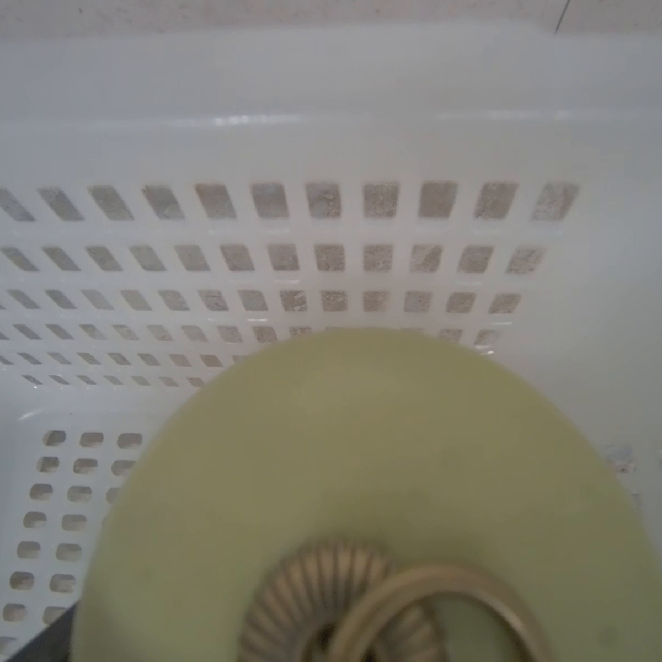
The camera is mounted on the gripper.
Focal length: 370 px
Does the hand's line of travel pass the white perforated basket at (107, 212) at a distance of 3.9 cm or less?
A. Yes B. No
B. No
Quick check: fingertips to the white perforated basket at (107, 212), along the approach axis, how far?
0.6 in.
